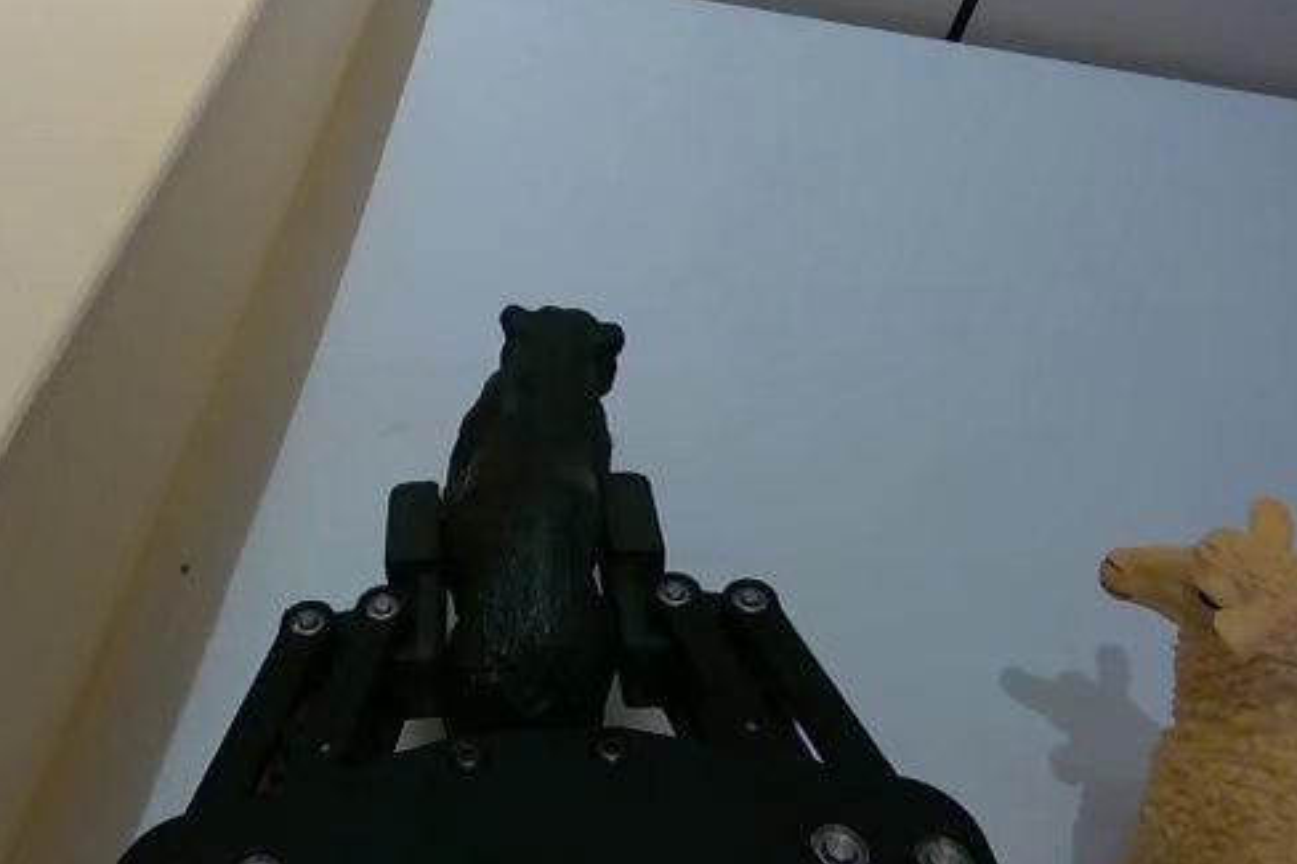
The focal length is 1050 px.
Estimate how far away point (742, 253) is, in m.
0.262
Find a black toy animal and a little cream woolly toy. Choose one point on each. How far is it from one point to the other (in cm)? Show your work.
Black toy animal: pixel (535, 453), depth ~ 16.2 cm
Little cream woolly toy: pixel (1223, 732), depth ~ 13.8 cm
Offset in the image plane ~ 9.7 cm
Depth offset = 16.2 - 13.8 = 2.4 cm
Straight-line distance = sqrt(offset in the image plane**2 + depth offset**2) = sqrt(9.7**2 + 2.4**2) = 10.0 cm
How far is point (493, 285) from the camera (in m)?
0.244
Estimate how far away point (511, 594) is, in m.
0.149
